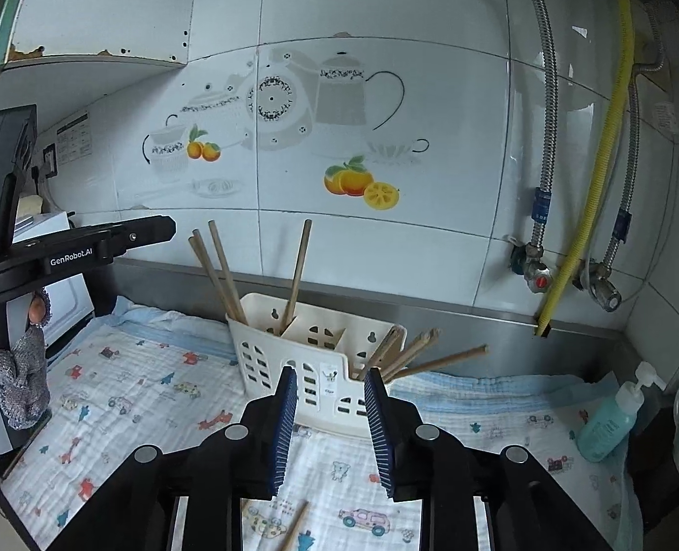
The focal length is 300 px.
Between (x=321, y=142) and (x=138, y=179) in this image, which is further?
(x=138, y=179)

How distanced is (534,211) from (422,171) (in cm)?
15.3

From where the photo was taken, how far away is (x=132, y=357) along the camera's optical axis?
0.428 m

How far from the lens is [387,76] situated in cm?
31.6

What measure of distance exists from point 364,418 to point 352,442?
0.044m

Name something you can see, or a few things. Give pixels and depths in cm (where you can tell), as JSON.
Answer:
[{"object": "loose chopstick", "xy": [284, 546], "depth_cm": 20.3}, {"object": "teal soap bottle", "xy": [609, 423]}, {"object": "yellow hose", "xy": [589, 201]}, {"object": "white slotted utensil caddy", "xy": [319, 355], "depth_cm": 28.6}]

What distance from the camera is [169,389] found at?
1.247 feet

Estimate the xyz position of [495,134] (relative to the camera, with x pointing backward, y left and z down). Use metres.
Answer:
(-0.317, -0.196, -0.181)

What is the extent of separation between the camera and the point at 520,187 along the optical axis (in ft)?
1.102

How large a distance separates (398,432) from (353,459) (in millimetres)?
291

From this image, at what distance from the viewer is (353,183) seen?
387 mm

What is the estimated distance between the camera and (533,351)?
39.8cm

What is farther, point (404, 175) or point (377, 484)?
point (404, 175)

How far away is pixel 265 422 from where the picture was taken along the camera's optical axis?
8.1 cm

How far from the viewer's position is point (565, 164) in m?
0.302

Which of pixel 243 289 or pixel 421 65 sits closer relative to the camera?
pixel 421 65

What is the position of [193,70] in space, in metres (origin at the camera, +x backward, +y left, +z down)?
(-0.346, 0.217, -0.323)

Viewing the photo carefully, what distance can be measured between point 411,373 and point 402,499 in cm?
21.2
